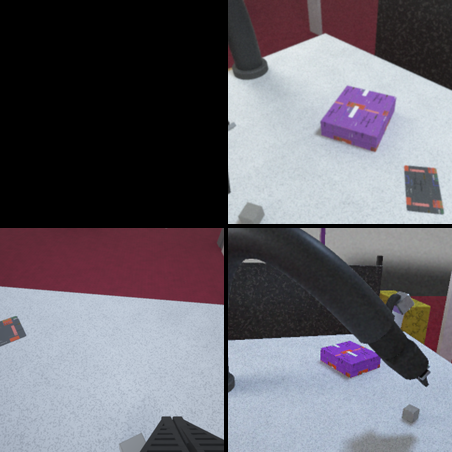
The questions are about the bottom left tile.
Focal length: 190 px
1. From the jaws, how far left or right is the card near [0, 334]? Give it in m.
Left: 0.223 m.
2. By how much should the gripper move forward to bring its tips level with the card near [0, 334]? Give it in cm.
16.7 cm.
